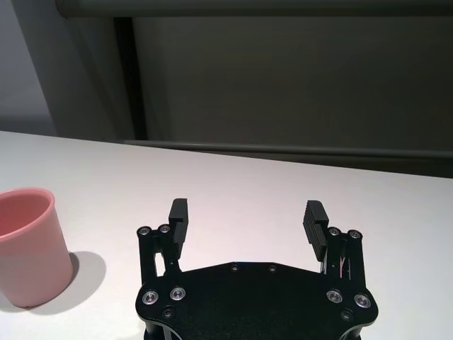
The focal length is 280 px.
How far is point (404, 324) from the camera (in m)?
0.226
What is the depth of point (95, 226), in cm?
32.6
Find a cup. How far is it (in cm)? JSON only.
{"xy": [27, 244], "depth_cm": 20.5}
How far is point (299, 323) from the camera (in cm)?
9.5
